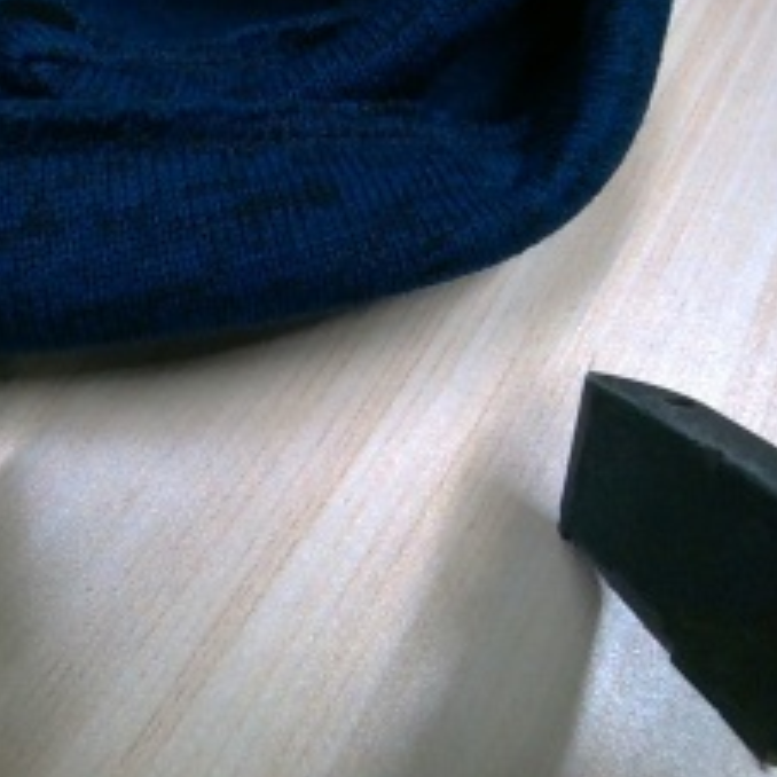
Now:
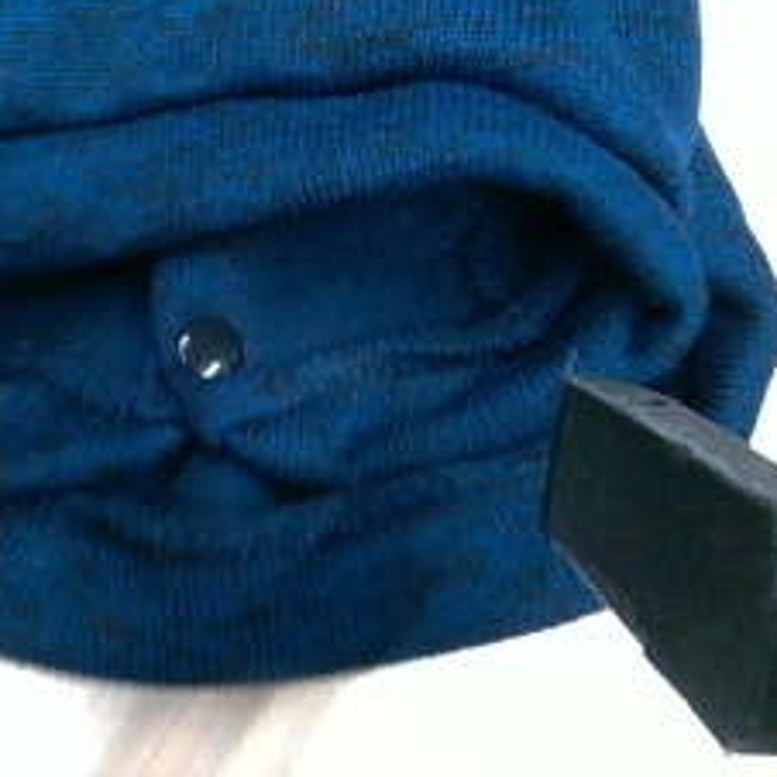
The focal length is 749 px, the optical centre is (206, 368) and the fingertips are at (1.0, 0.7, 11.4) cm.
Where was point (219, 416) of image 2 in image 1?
[27, 47]
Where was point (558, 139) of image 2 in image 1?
out of view
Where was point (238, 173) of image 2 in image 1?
out of view
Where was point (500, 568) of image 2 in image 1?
[356, 198]
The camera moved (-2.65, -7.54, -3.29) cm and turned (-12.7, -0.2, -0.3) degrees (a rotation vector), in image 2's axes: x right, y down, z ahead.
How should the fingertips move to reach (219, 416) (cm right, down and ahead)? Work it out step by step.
Match in image 1: (27, 47)
Lens distortion: small
With the camera's turn undone = (27, 47) rotated by (12.7, 0.2, 0.3) degrees = (8, -175)
Shift in y = -175 - 416 = -591 px
Pixels from centre = -175 - 368 = -543 px
Depth = (focal length × move down - pixels from centre × move ahead) / shift = (749 × (-7.54) - (-543) × (-3.29)) / (-591) = (-5647.46 - 1786.47) / (-591) = -7433.93 / (-591) = 12.6 cm
Right of the camera = (x - centre x) × depth / focal length = (219 - 206) × 12.6 / 749 = 0.2 cm
Down from the camera = (y - centre y) × depth / focal length = (416 - 368) × 12.6 / 749 = 0.8 cm
From the fingertips = (right, down, depth) - fingertips = (0.2, 0.8, 12.6) - (1.0, 0.7, 11.4) = (-0.8, 0.1, 1.2) cm
Is that point where the fingertips would close? maybe
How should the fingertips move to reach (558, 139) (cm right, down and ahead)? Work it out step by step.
Match in image 1: out of view, so can't triangulate
Depth ≈ 11.1 cm
Right of the camera = (x - centre x) × depth / focal length = (558 - 206) × 11.1 / 749 = 5.2 cm
Down from the camera = (y - centre y) × depth / focal length = (139 - 368) × 11.1 / 749 = -3.4 cm
From the fingertips = (right, down, depth) - fingertips = (5.2, -3.4, 11.1) - (1.0, 0.7, 11.4) = (4.2, -4.1, -0.3) cm
Is that point where the fingertips would close? no
